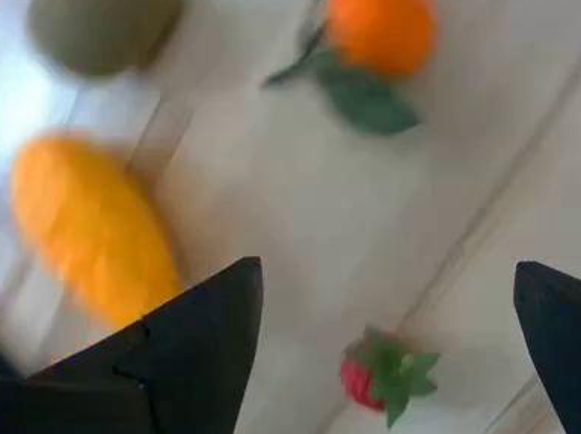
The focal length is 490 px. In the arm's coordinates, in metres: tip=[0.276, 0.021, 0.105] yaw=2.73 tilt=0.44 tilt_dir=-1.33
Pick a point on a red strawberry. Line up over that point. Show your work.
Red strawberry: at (387, 369)
Where the gripper would land: (437, 237)
Gap right in the image: about -0.020 m
Gap up in the image: about -0.054 m
Image right, in the arm's axes = (cos(yaw), sin(yaw)) = (cos(2.73), sin(2.73)) = (-0.916, 0.400)
Image up, in the arm's axes = (-sin(yaw), cos(yaw)) = (-0.400, -0.916)
Move = gap right * image right + gap up * image up = -0.020 * (-0.916, 0.400) + (-0.054) * (-0.400, -0.916) = (0.040, 0.041) m
Target = tip + move = (0.276, 0.021) + (0.040, 0.041) = (0.316, 0.062) m
Distance to move = sqrt(0.040^2 + 0.041^2) = 0.057 m
Lined up before moving (within 0.02 m)? 0.057 >= 0.02, so no
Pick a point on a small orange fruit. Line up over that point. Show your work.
Small orange fruit: at (379, 3)
Where the gripper would land: (437, 237)
Gap right in the image: about -0.016 m
Gap up in the image: about 0.088 m
Image right, in the arm's axes = (cos(yaw), sin(yaw)) = (cos(2.73), sin(2.73)) = (-0.916, 0.400)
Image up, in the arm's axes = (-sin(yaw), cos(yaw)) = (-0.400, -0.916)
Move = gap right * image right + gap up * image up = -0.016 * (-0.916, 0.400) + 0.088 * (-0.400, -0.916) = (-0.021, -0.087) m
Target = tip + move = (0.276, 0.021) + (-0.021, -0.087) = (0.255, -0.066) m
Distance to move = sqrt((-0.021)^2 + (-0.087)^2) = 0.089 m
Lined up before moving (within 0.02 m)? 0.089 >= 0.02, so no
